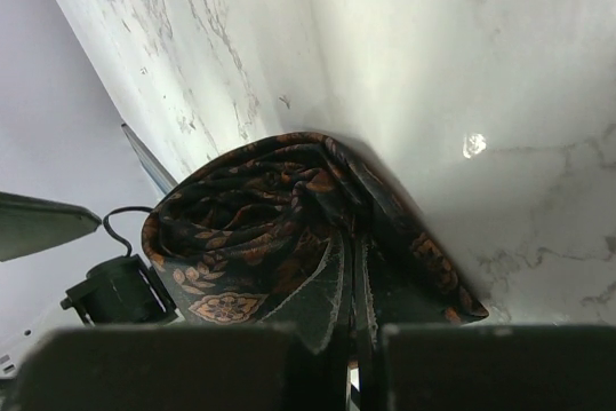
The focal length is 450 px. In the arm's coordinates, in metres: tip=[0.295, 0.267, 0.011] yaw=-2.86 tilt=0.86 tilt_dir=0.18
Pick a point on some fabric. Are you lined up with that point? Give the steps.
Fabric: at (239, 236)
Spot straight below the gripper: (371, 231)
Error right in the image ≈ -0.019 m
Error up in the image ≈ 0.011 m
Image right, in the arm's axes = (cos(yaw), sin(yaw)) = (cos(-2.86), sin(-2.86)) = (-0.961, -0.278)
Image up, in the arm's axes = (-sin(yaw), cos(yaw)) = (0.278, -0.961)
Move = error right * image right + error up * image up = -0.019 * (-0.961, -0.278) + 0.011 * (0.278, -0.961) = (0.021, -0.005) m
Target = tip + move = (0.295, 0.267) + (0.021, -0.005) = (0.316, 0.262) m
Length of the move = sqrt(0.021^2 + (-0.005)^2) = 0.022 m
Lined up (within 0.02 m)? 0.022 >= 0.02, so no
